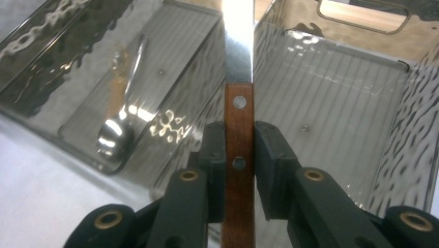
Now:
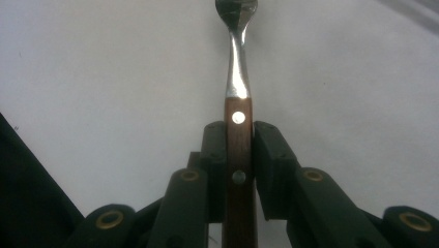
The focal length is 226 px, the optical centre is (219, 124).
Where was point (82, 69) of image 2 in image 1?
out of view
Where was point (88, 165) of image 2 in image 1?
out of view
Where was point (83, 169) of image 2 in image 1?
out of view
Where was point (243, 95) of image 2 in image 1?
moved
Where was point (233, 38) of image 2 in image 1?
out of view
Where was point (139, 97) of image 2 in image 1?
out of view
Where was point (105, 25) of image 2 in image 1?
out of view
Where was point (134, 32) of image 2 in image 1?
out of view
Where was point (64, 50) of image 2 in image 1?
out of view
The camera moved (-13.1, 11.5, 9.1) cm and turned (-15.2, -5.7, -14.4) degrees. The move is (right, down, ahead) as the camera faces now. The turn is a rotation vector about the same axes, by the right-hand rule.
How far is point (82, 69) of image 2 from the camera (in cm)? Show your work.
Match in image 1: out of view, so can't triangulate
Estimated depth ~ 15.8 cm
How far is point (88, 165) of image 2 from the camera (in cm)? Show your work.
Match in image 1: out of view, so can't triangulate
Estimated depth ~ 14.3 cm
